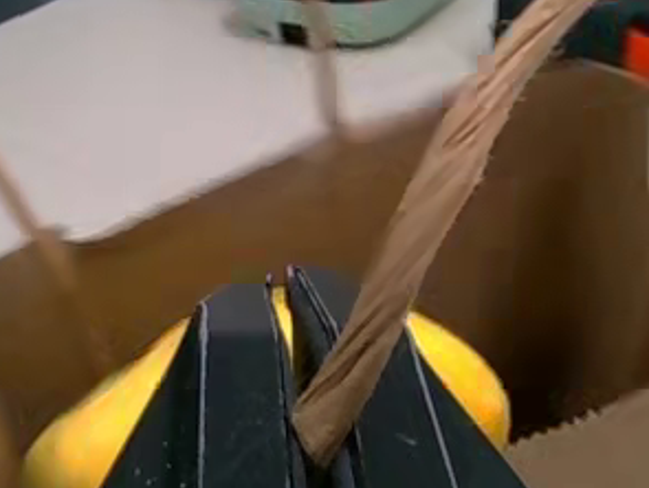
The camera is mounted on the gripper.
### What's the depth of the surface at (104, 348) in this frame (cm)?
Roughly 24.8 centimeters from the viewpoint.

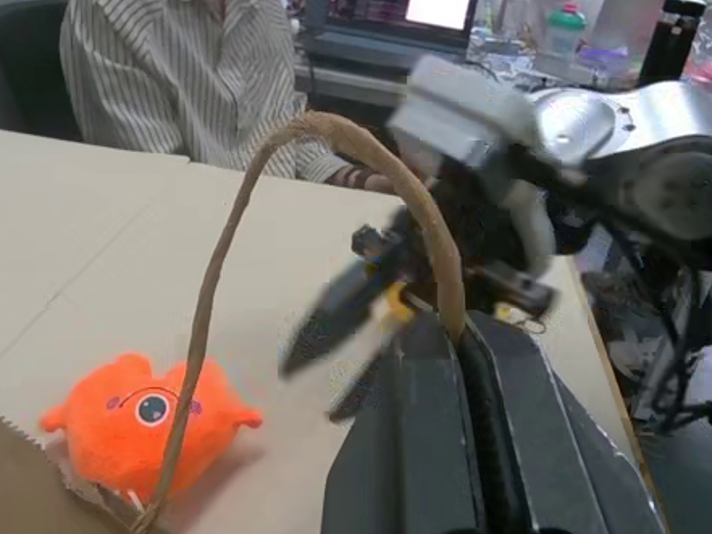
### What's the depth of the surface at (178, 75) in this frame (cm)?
Roughly 88.2 centimeters from the viewpoint.

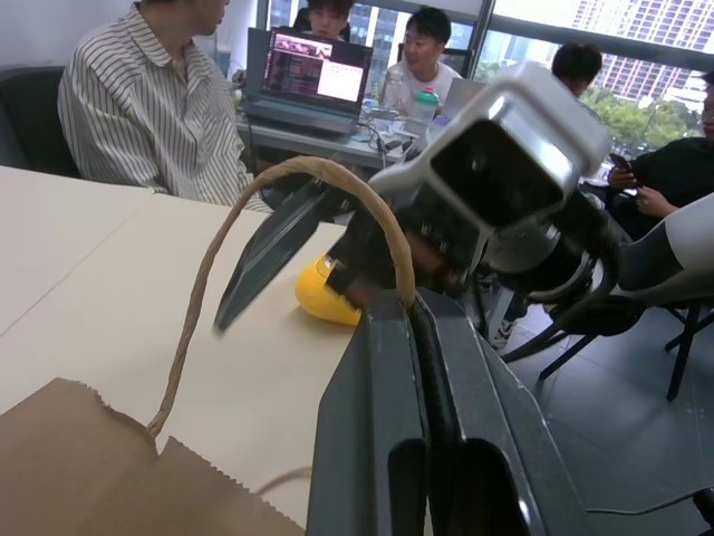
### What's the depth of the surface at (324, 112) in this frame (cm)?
Roughly 109.1 centimeters from the viewpoint.

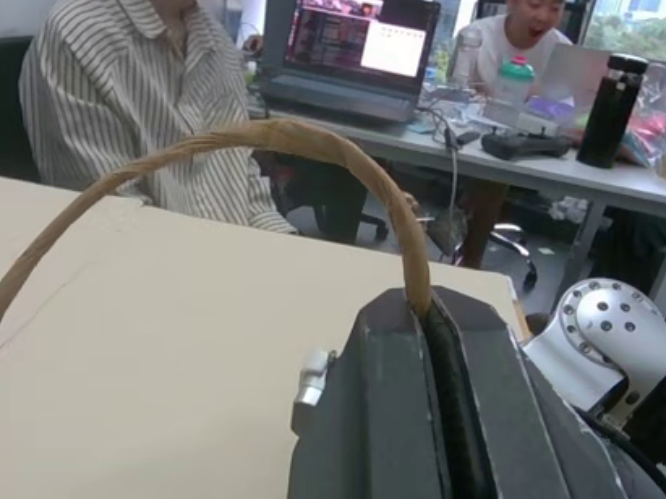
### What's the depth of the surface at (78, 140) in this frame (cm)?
Roughly 84.8 centimeters from the viewpoint.

